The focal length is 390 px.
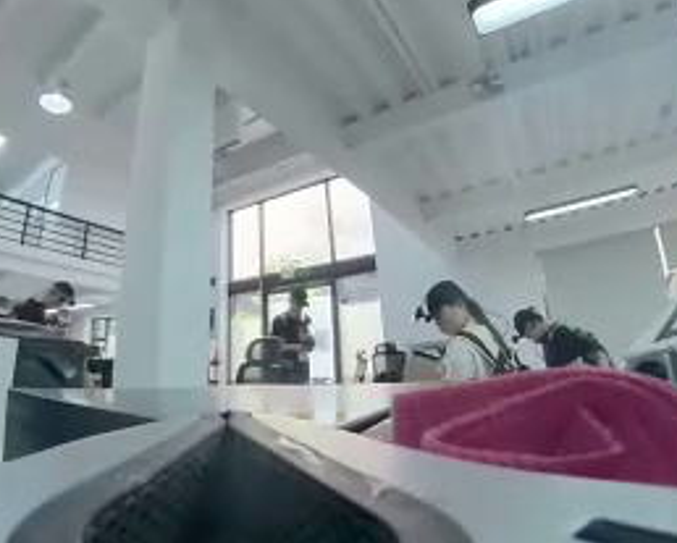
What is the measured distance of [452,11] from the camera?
1900 millimetres

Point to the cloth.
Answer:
(565, 426)

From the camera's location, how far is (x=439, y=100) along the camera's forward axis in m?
2.507

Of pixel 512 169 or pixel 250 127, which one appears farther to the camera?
pixel 250 127

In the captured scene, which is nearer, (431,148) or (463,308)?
(463,308)

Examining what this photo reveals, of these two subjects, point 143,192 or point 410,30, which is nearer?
point 143,192

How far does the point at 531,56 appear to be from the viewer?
2.259 meters

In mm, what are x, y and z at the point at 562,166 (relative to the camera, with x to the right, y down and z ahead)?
(2287, -976, 3894)

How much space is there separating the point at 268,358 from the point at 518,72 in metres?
2.332

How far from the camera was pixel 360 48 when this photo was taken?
209.1cm

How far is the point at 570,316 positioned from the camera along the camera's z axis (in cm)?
536.2

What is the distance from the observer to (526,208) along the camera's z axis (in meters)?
4.180

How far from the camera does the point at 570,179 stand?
393.2 centimetres

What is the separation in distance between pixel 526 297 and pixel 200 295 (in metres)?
5.334

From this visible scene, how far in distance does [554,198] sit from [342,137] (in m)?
2.582

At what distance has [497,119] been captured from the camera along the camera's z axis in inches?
118.49

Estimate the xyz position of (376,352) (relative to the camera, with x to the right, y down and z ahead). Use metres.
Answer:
(0.530, 1.099, 5.550)

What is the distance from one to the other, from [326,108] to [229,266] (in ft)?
18.202
